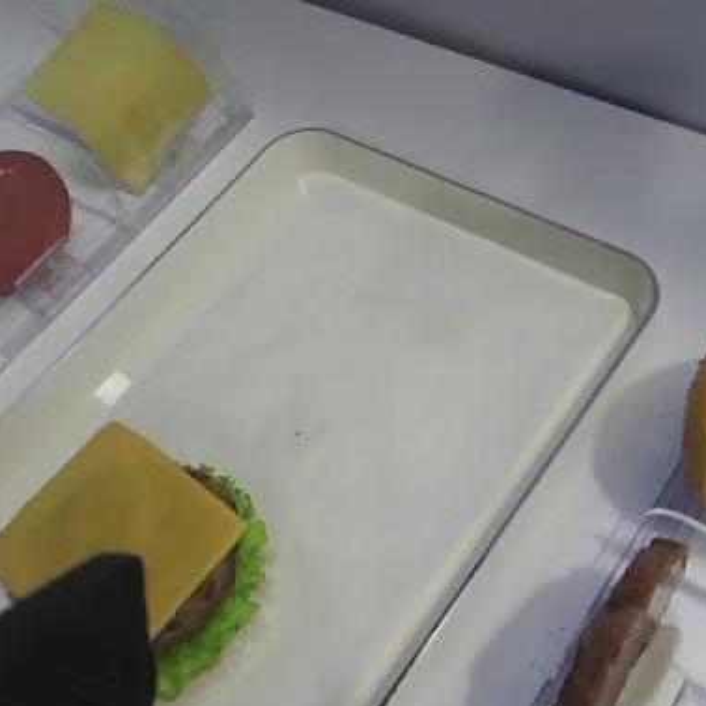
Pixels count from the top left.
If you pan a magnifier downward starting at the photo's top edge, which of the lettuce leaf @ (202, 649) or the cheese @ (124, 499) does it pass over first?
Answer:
The cheese.
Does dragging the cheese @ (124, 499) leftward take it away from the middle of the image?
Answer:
Yes.
